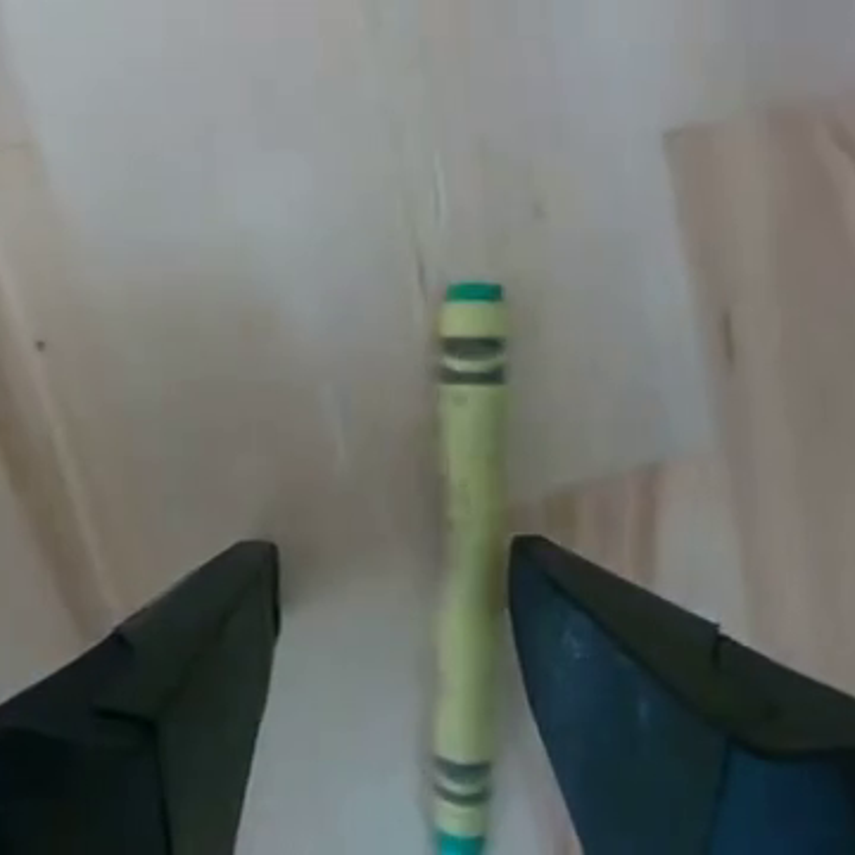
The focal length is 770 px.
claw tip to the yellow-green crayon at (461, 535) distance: 12 millimetres.
